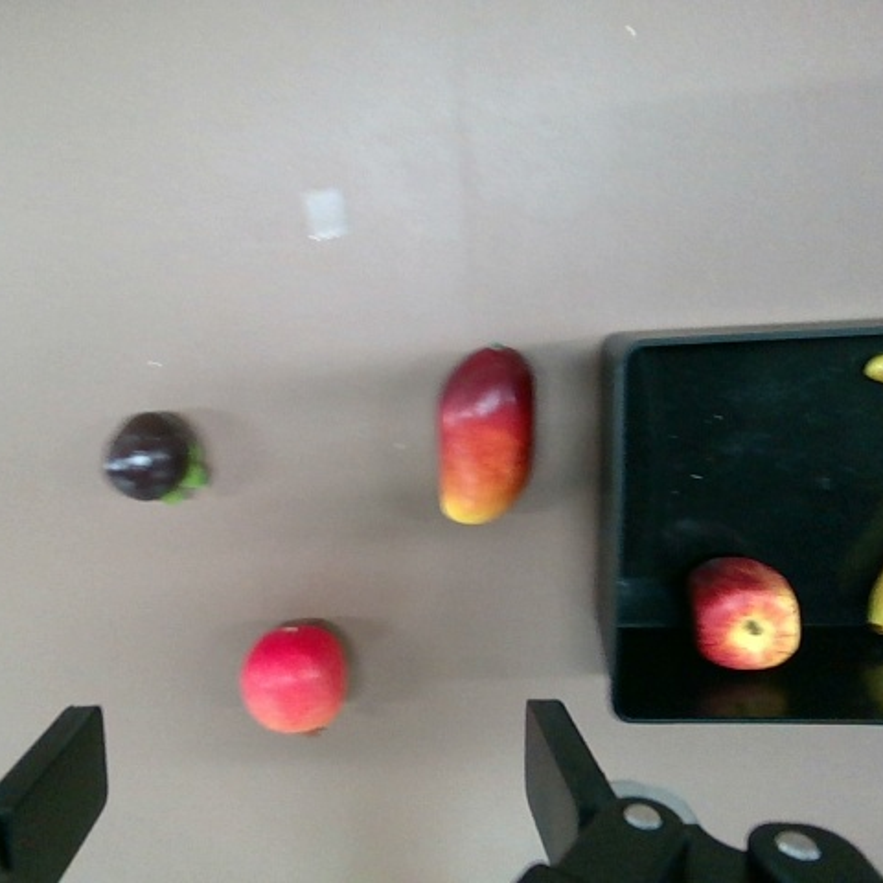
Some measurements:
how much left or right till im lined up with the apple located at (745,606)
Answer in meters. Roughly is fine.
0.26 m right
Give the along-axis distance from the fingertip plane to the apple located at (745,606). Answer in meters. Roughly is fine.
Around 0.29 m
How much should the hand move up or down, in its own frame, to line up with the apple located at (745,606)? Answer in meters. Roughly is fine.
0.06 m down
